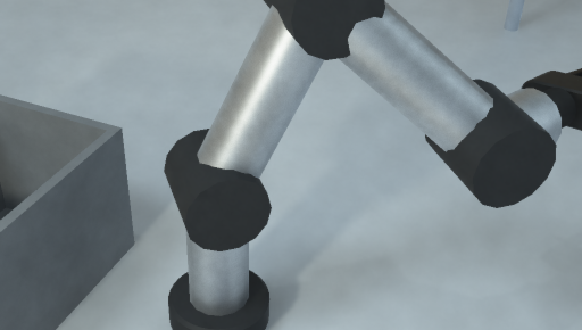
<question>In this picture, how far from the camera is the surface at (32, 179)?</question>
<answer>0.963 meters.</answer>
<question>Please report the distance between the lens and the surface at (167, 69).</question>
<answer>1.350 meters.</answer>
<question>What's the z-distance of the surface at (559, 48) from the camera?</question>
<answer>1.474 meters.</answer>
